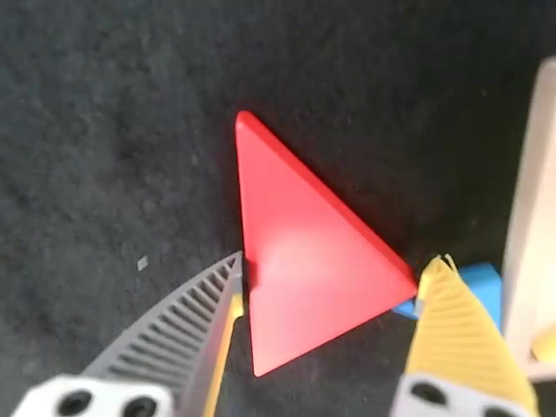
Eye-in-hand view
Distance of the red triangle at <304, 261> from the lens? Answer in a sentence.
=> The depth is 11.0 cm.
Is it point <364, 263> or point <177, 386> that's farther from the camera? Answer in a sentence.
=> Point <364, 263> is more distant.
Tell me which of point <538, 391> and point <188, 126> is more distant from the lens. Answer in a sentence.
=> Point <538, 391>, it's more distant.
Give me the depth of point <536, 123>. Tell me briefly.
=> Close to 9.2 cm.
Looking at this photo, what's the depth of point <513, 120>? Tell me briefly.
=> About 9.3 cm.
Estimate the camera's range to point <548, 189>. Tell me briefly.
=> 9.9 cm from the camera.
